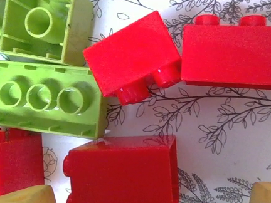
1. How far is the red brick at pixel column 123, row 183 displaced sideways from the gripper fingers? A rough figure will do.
Probably 1 centimeter left.
